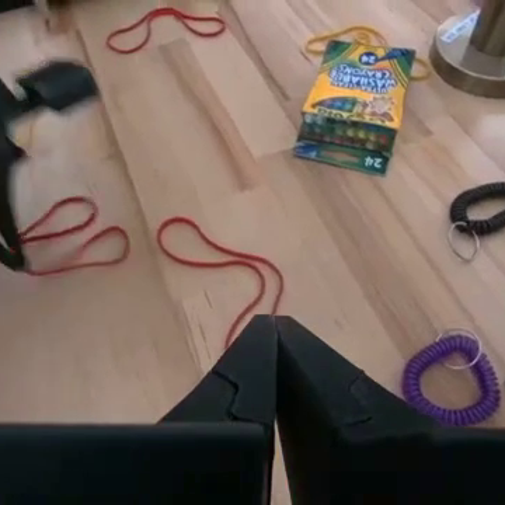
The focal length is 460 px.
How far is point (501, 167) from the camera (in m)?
0.332
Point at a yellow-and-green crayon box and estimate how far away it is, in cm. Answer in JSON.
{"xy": [357, 97], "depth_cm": 34.7}
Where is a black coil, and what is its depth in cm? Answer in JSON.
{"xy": [497, 190], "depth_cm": 31.3}
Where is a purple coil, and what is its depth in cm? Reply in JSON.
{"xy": [469, 415], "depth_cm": 23.7}
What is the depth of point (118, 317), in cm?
28.3
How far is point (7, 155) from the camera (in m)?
0.251
